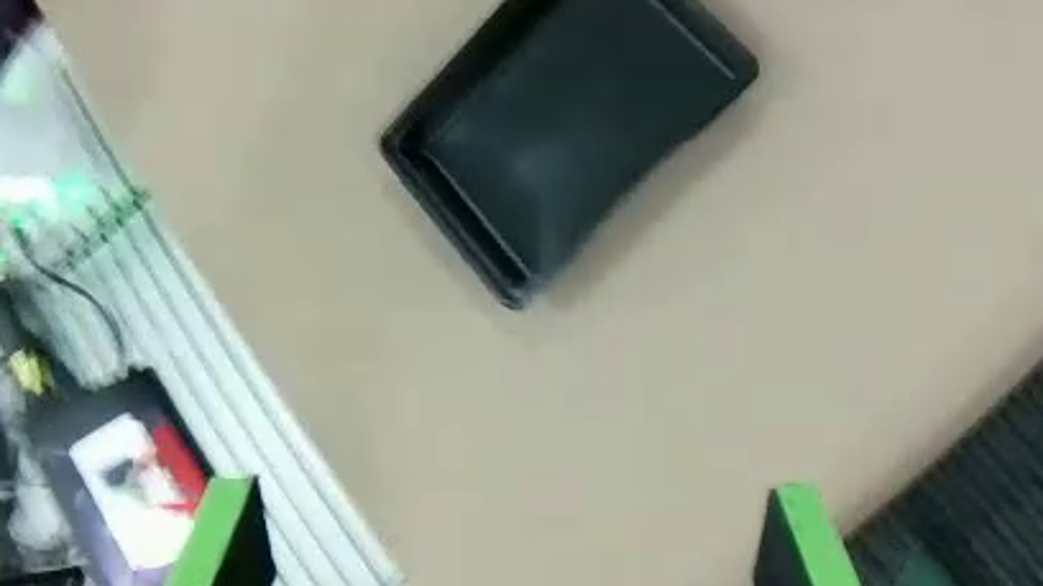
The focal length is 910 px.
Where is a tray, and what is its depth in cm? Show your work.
Pixel: (599, 67)
Edge pixels: (479, 29), (632, 183)
Span in pixels = √((632 - 479)² + (183 - 29)²) = 217 px
True span ≈ 12.4 cm
Distance = focal length × true span / span in pixels = 910 × 12.4 / 217 = 52.0 cm
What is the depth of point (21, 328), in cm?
92.4
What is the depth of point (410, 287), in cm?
56.6
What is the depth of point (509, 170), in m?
0.538
